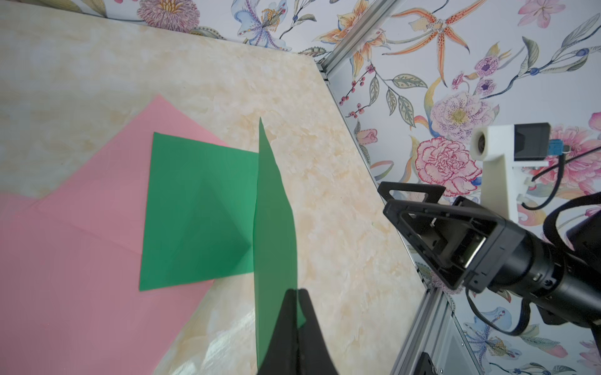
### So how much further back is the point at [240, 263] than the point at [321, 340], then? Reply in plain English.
The depth offset of the point at [240, 263] relative to the point at [321, 340] is 23.8 cm.

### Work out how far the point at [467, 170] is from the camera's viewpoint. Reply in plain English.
From the lens, the point at [467, 170] is about 52.2 cm away.

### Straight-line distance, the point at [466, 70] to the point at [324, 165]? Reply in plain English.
A string stretched from the point at [466, 70] to the point at [324, 165] would measure 38.1 cm.

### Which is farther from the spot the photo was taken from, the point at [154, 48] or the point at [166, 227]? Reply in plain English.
Measured from the camera, the farther of the point at [154, 48] and the point at [166, 227] is the point at [154, 48].

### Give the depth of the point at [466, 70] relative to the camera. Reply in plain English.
Measured from the camera, the point at [466, 70] is 47.8 cm away.

